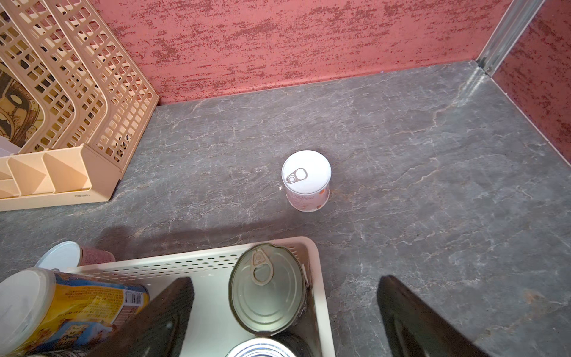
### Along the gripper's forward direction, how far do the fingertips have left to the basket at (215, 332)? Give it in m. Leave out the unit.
0.089

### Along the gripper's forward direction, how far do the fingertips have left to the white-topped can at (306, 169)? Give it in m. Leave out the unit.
0.219

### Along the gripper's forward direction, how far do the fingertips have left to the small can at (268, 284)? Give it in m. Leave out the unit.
0.064

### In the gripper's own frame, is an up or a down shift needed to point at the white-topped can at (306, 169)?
down

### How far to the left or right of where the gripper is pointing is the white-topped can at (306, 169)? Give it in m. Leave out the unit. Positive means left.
-0.035

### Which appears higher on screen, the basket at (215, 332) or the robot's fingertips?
The robot's fingertips

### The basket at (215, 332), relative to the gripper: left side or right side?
left

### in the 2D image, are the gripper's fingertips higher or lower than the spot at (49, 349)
Higher

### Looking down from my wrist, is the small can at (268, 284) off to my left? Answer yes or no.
Yes

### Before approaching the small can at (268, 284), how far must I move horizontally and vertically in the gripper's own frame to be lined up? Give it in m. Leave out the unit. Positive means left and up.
[0.014, -0.084]

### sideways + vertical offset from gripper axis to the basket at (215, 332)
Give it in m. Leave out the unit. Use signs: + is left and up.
[0.091, -0.209]

